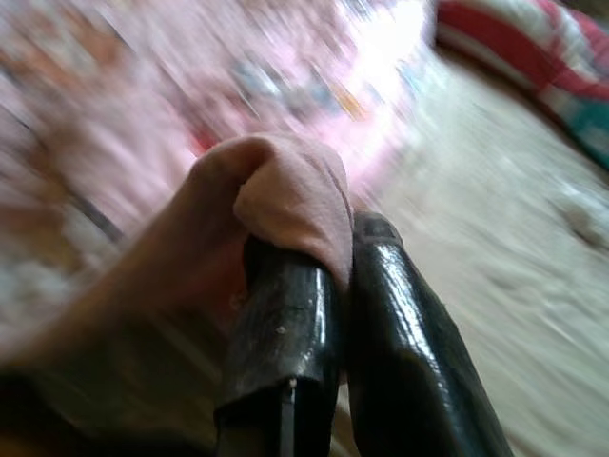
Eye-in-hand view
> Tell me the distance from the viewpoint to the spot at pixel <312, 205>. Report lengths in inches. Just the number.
2.7
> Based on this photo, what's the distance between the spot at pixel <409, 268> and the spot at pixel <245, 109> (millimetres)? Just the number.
465
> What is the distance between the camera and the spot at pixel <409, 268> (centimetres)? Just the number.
6.8
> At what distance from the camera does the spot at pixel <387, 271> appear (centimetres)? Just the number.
6.3
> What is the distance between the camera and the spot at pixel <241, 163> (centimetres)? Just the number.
8.4
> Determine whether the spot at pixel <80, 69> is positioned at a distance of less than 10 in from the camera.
No
